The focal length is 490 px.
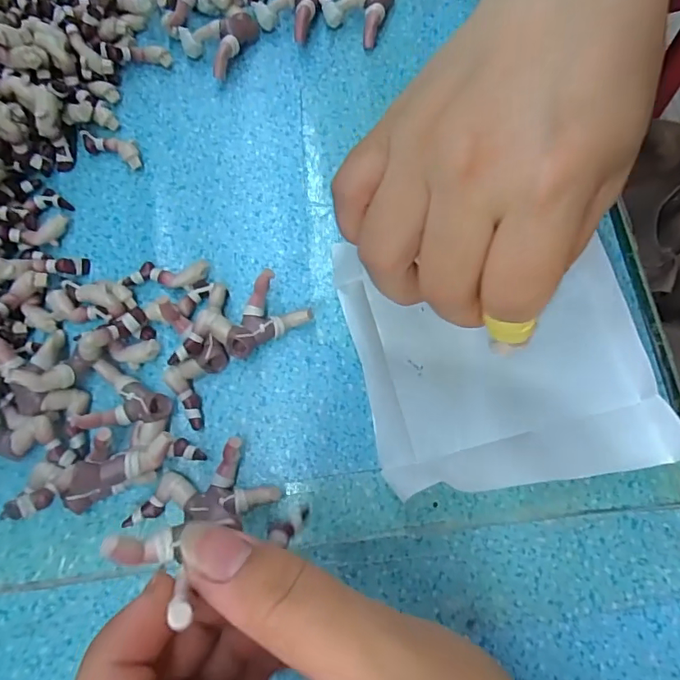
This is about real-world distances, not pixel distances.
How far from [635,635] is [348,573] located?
0.11m

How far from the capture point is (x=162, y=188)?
0.761 ft

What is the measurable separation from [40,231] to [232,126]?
103 mm

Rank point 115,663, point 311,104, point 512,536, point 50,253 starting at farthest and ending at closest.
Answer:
point 311,104, point 50,253, point 512,536, point 115,663

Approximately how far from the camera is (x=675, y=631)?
0.19 metres

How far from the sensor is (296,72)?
9.75 inches

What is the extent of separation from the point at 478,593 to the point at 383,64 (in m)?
0.24

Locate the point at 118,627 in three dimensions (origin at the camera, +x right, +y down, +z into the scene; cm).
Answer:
(-5.1, 6.6, 11.3)

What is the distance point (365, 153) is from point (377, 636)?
0.456 ft

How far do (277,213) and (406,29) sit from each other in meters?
0.12

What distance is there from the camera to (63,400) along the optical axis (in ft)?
0.64

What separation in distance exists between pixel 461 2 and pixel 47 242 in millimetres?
242

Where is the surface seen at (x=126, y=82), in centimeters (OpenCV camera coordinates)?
(-11.1, -13.3, 24.7)

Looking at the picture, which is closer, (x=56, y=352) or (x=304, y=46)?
(x=56, y=352)

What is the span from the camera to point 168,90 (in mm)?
247

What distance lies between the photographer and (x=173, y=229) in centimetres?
22.7

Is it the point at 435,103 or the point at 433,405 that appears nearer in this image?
the point at 435,103

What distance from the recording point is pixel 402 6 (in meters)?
0.26

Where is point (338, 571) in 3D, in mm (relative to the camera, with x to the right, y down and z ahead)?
(-1, 89, 192)

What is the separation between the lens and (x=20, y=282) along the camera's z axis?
0.20 meters

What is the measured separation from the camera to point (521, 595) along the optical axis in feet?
0.63

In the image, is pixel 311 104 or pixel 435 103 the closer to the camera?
pixel 435 103

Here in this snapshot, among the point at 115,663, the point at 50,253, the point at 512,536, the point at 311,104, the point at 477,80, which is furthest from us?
the point at 311,104
